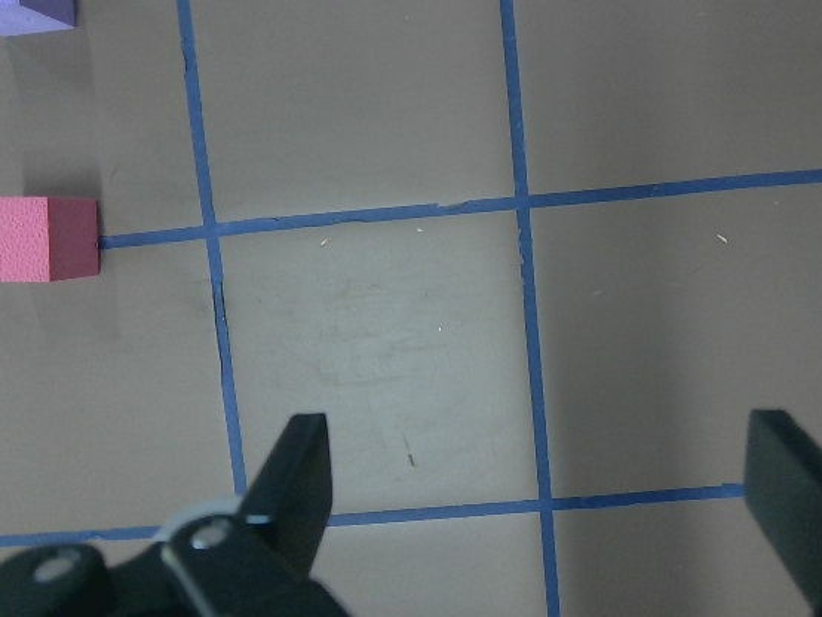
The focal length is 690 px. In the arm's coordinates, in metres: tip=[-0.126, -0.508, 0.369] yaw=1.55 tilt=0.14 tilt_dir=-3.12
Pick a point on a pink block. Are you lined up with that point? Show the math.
Pink block: pixel (48, 232)
Where the gripper would land: (517, 277)
Offset right in the picture ≈ -0.322 m
Offset up in the picture ≈ 0.039 m
Picture right, in the arm's axes = (cos(yaw), sin(yaw)) = (cos(1.55), sin(1.55)) = (0.021, 1.000)
Picture up, in the arm's axes = (-sin(yaw), cos(yaw)) = (-1.000, 0.021)
Move = offset right · picture right + offset up · picture up = -0.322 · (0.021, 1.000) + 0.039 · (-1.000, 0.021) = (-0.046, -0.321) m
Goal = tip + move = (-0.126, -0.508) + (-0.046, -0.321) = (-0.172, -0.829) m
Length of the move = √((-0.046)² + (-0.321)²) = 0.324 m
Lined up (within 0.02 m)? 0.324 ≥ 0.02, so no
